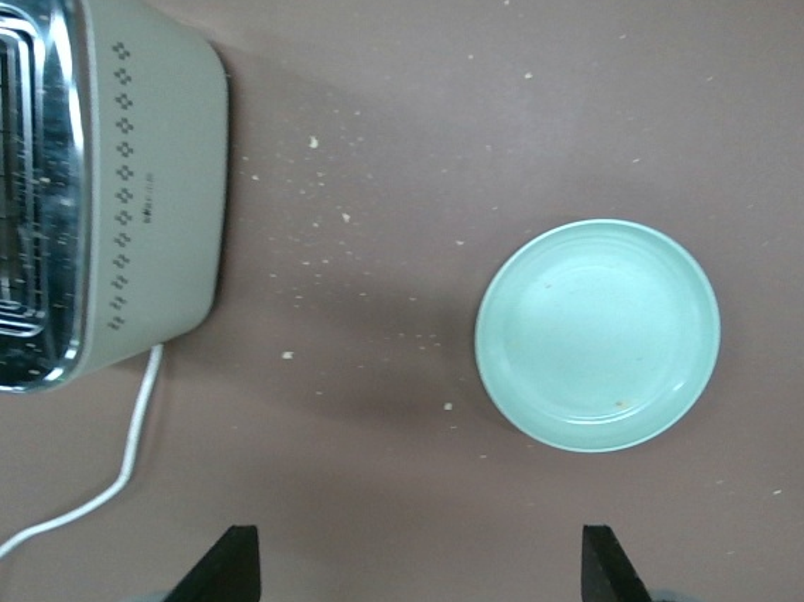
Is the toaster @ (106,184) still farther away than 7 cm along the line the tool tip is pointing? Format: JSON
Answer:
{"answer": true}
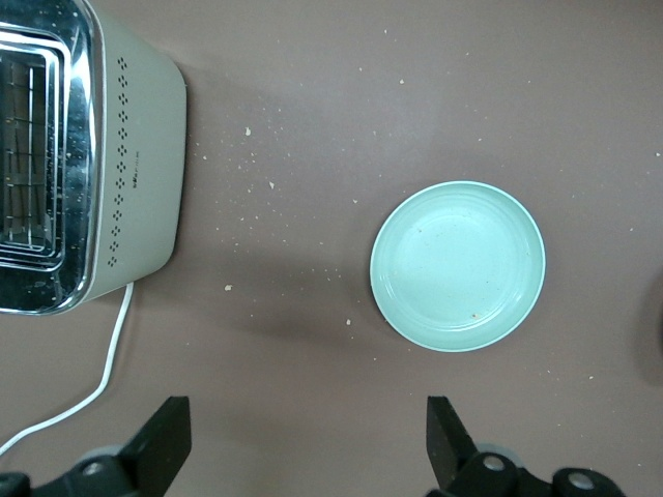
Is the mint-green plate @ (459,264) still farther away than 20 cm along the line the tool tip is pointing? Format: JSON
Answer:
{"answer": true}
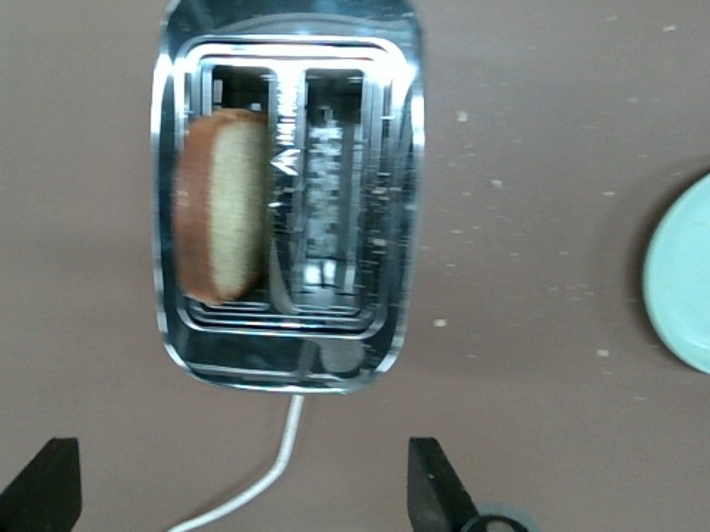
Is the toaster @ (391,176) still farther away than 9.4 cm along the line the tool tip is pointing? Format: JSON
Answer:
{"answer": true}
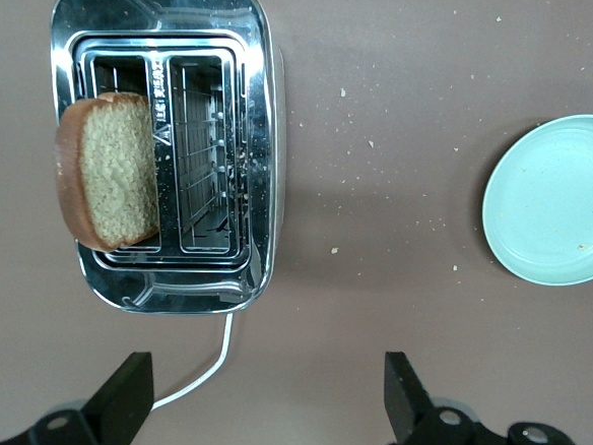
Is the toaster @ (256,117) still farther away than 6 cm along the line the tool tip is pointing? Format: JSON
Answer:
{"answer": true}
